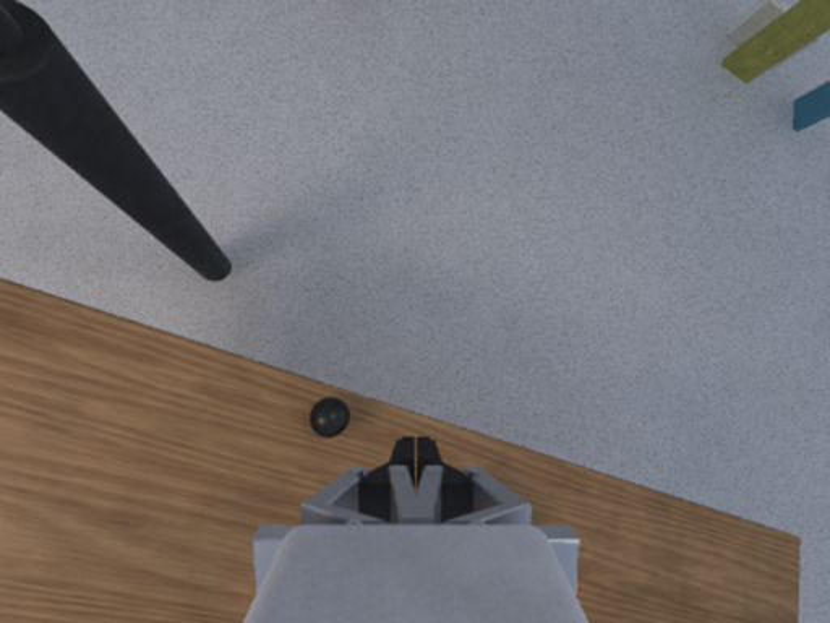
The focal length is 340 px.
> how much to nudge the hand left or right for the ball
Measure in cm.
The side offset from the fingertips to the ball works out to 8.2 cm to the left.
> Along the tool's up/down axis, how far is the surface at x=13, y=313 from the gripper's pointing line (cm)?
To line the gripper up with the surface at x=13, y=313 in its own frame, it must move 4.4 cm up.
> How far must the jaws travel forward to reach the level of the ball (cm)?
Along the tool axis, the ball sits beyond the tool tip by 16.4 cm.
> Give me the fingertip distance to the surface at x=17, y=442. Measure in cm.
Measured from the fingertips, the surface at x=17, y=442 is 36.3 cm away.
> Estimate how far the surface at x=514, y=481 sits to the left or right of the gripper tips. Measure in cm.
Lining my fingers up with the surface at x=514, y=481 takes a sideways move of 11.9 cm to the right.
